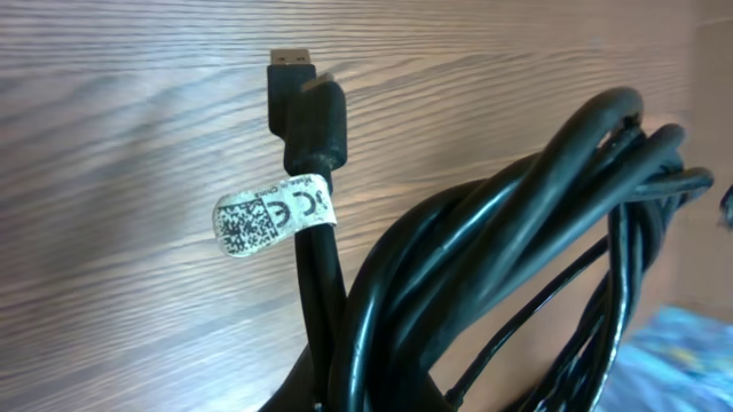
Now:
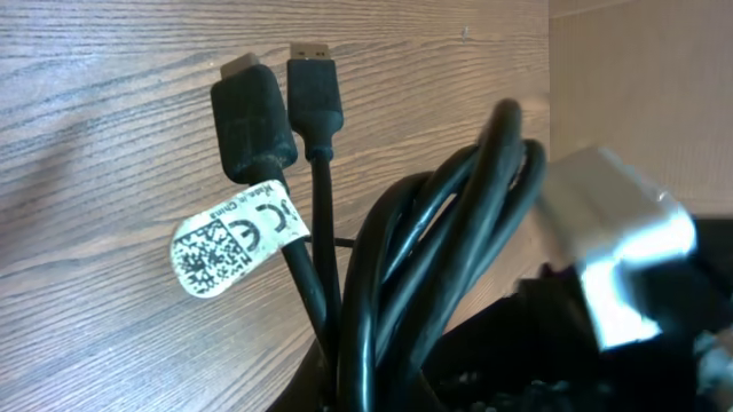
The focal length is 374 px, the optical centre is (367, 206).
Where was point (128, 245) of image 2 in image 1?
hidden
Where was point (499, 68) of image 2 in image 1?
[629, 81]
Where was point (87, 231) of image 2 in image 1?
hidden
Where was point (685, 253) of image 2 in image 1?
out of view
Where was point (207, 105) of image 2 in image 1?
hidden
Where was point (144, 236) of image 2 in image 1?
hidden
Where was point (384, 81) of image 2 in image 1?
[505, 93]
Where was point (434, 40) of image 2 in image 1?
[560, 52]
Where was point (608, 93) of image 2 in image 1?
out of view
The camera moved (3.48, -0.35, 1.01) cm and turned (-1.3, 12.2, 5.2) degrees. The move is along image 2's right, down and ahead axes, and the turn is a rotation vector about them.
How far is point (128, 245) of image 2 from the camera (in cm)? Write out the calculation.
Same point in image 1: hidden, so can't triangulate
Depth ≈ 27.9 cm
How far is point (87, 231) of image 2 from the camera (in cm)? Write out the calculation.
Same point in image 1: hidden, so can't triangulate
Depth ≈ 25.9 cm
